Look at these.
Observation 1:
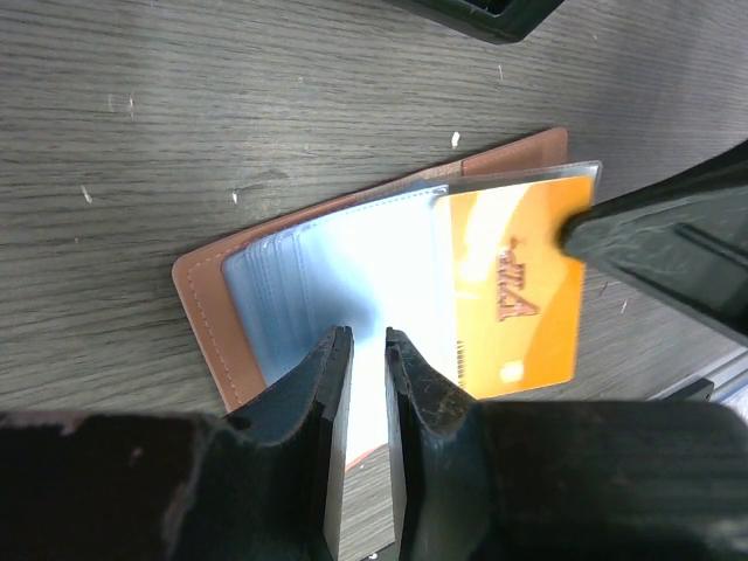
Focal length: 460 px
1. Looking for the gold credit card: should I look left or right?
right
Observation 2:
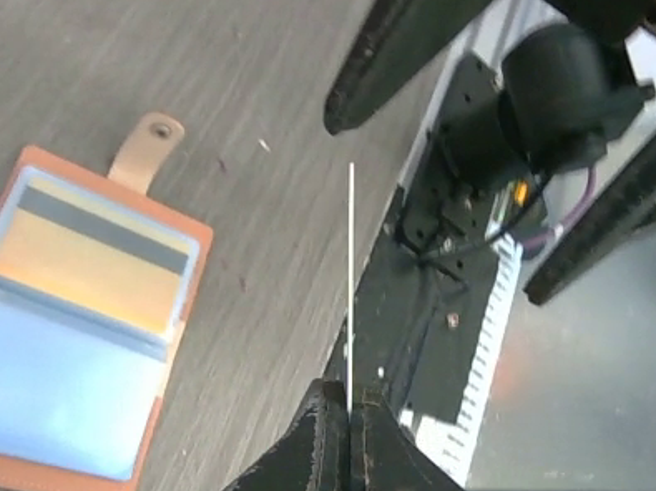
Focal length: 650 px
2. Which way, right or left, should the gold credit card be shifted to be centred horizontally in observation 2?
right
